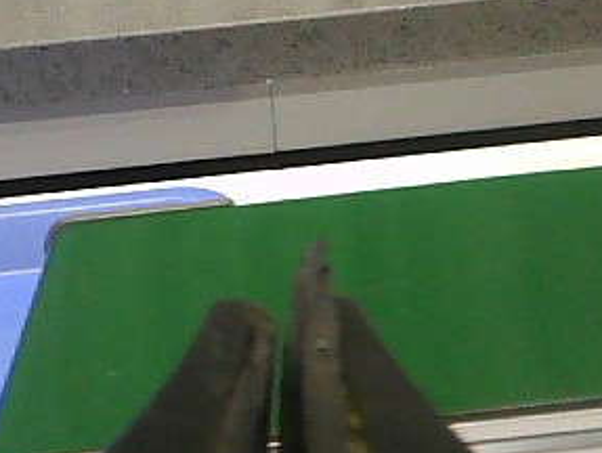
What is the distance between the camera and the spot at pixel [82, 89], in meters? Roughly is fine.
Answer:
0.60 m
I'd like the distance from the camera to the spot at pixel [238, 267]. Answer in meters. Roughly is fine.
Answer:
0.40 m
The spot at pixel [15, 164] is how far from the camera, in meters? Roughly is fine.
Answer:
0.63 m
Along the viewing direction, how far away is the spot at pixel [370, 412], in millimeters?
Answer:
90 mm
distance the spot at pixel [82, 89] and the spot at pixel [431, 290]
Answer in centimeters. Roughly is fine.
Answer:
31 cm
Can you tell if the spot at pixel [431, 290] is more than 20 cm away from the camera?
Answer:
yes
